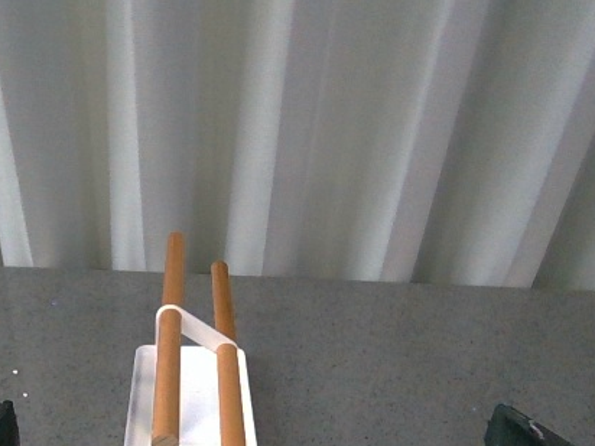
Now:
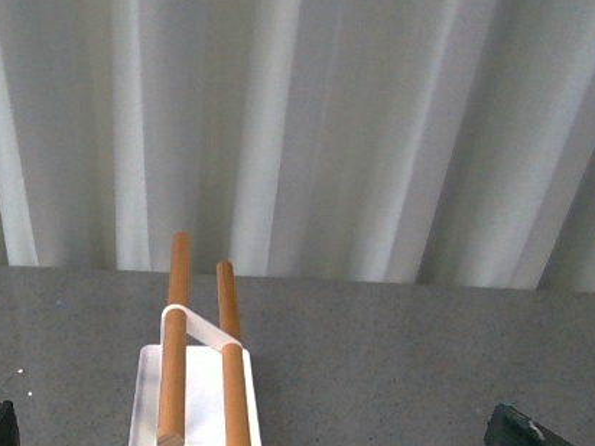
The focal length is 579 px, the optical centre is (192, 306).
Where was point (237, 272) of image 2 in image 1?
[232, 271]
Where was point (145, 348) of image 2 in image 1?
[140, 349]
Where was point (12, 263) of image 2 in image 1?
[7, 264]
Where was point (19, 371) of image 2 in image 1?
[14, 372]
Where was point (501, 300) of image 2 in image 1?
[497, 299]
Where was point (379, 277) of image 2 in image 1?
[374, 276]
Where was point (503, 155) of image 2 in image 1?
[497, 153]
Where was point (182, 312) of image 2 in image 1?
[177, 312]
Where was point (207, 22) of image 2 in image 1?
[201, 21]
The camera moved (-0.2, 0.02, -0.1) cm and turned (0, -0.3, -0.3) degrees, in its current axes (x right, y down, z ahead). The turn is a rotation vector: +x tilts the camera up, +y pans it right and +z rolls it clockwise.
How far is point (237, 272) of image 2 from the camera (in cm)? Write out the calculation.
Match in image 1: (232, 271)
Lens distortion: small
Corrected for the turn = (232, 271) rotated by (0, 0.3, 0.3) degrees = (235, 271)
Disparity in x = 235 - 237 = -2 px, too small to triangulate
Depth by eye ~ 74.0 cm
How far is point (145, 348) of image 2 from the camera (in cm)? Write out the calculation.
Match in image 1: (140, 349)
Lens distortion: small
Corrected for the turn = (140, 349) rotated by (0, 0.3, 0.3) degrees = (143, 349)
Disparity in x = 143 - 145 = -2 px, too small to triangulate
Depth by eye ~ 58.0 cm
